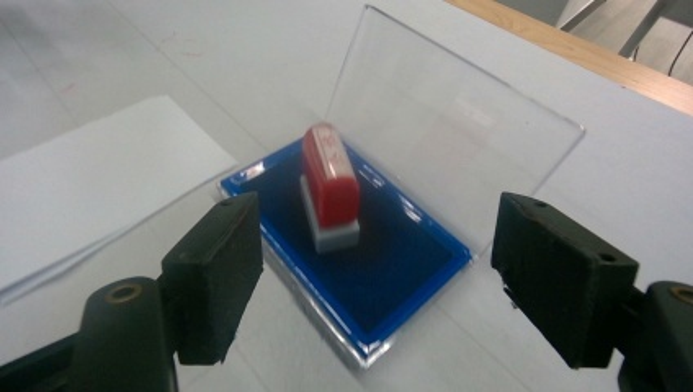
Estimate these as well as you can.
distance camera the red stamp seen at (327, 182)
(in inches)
6.1 in
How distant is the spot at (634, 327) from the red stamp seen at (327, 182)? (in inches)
4.5 in
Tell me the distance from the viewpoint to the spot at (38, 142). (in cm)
24.9 cm
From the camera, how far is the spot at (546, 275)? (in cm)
7.9 cm
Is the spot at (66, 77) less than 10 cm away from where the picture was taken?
No
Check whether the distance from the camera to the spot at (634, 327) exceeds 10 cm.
No
